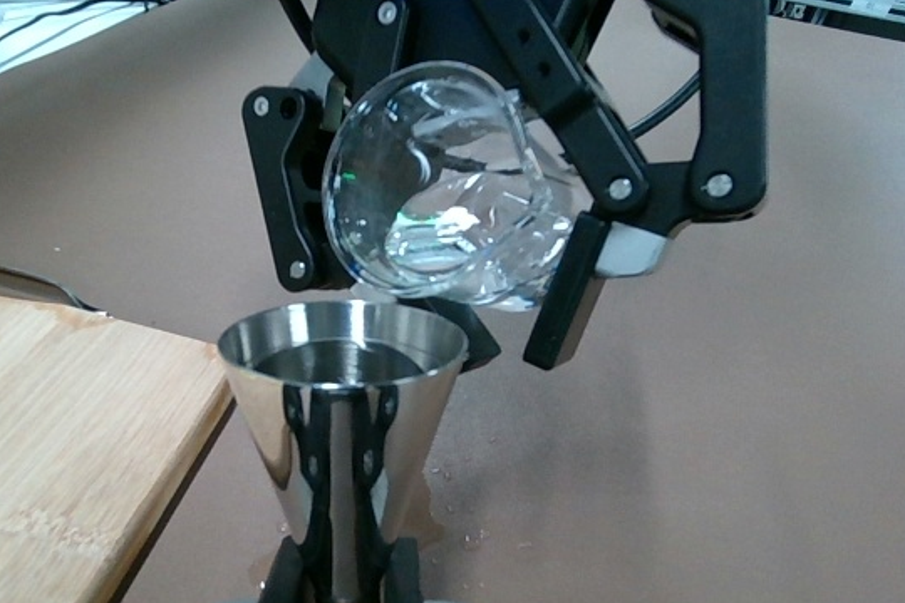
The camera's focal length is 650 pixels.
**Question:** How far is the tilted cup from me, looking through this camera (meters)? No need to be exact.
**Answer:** 0.17 metres

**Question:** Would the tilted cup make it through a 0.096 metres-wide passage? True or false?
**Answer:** True

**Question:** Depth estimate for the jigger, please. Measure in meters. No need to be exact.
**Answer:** 0.10 metres

